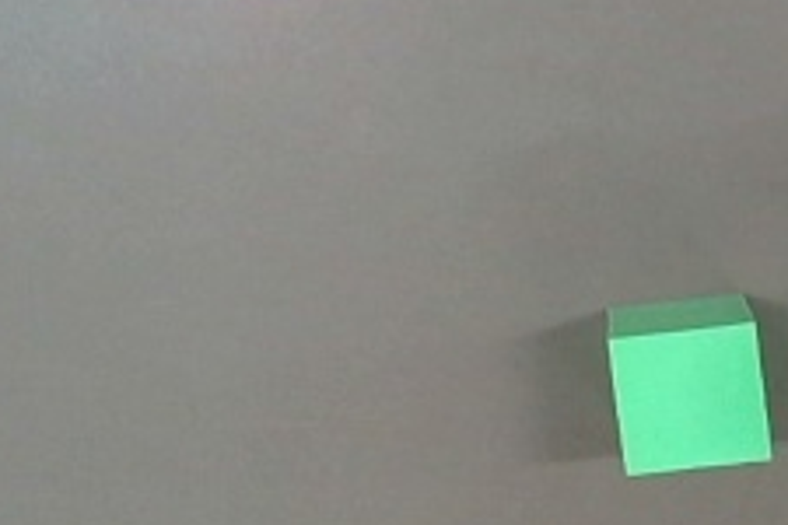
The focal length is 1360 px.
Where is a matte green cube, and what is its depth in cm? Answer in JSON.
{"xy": [688, 383], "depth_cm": 56.6}
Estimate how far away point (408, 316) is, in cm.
62.6
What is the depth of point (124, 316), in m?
0.63
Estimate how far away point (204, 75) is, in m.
0.61
